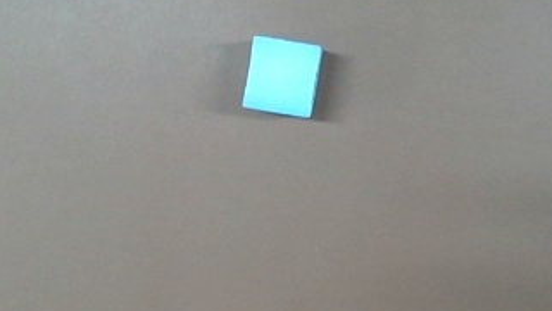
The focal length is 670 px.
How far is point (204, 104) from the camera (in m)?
0.64
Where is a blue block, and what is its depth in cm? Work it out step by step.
Position in the image: (283, 75)
Endpoints: (276, 113), (288, 40)
Size in the image = sqrt((288 - 276)^2 + (113 - 40)^2) = 74 px
Actual size ≈ 6.2 cm
Distance from the camera = focal length * actual size / size in the image = 670 * 6.2 / 74 = 56.1 cm
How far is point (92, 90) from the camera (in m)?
0.64
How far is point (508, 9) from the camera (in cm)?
60.3
